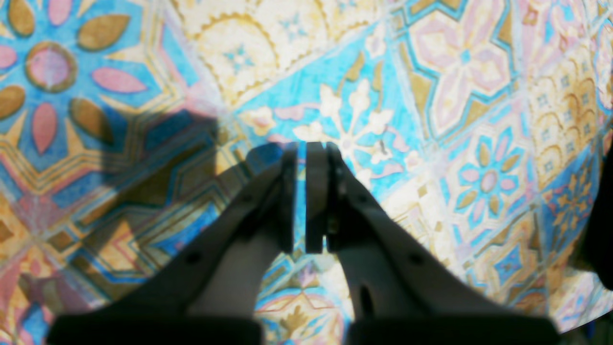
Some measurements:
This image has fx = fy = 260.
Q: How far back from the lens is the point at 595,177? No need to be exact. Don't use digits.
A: Two hundred thirty-five millimetres
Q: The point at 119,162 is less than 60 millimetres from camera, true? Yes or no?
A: No
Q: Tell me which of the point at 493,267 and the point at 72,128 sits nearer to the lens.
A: The point at 72,128
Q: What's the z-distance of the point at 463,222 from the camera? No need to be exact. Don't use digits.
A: One hundred eighty-six millimetres
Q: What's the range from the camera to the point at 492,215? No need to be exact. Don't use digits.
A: One hundred ninety-five millimetres
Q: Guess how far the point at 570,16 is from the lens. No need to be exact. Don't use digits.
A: One hundred seventy-nine millimetres
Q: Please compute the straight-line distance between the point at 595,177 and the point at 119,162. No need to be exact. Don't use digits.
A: Three hundred sixty-four millimetres
